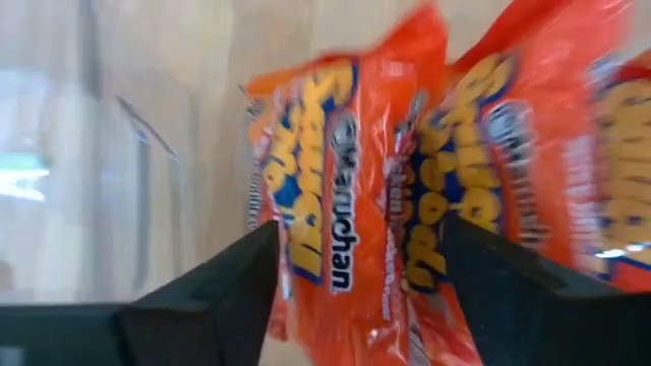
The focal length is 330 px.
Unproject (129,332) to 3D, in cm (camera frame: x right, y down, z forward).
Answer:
(-2.3, 1.7, 3.8)

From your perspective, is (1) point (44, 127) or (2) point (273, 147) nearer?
(2) point (273, 147)

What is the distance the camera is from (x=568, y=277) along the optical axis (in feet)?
0.21

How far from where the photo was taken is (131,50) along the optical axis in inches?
7.18

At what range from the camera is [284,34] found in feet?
0.61

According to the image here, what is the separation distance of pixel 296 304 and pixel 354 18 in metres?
0.16

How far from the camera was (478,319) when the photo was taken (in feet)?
0.28

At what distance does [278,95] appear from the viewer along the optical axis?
0.12 m

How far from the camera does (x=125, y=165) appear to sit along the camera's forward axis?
0.18 metres

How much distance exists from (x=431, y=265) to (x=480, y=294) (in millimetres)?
28

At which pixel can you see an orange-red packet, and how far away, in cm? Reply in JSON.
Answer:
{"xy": [326, 203], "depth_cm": 10.2}

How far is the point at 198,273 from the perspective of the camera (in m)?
0.07

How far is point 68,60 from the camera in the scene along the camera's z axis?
18.1cm

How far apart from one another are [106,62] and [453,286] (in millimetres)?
205

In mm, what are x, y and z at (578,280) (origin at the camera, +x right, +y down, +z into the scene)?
(50, 19, 64)

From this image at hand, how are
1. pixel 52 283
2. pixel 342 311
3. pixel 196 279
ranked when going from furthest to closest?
pixel 52 283
pixel 342 311
pixel 196 279

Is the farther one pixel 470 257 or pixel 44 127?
pixel 44 127

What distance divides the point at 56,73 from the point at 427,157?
0.20 m
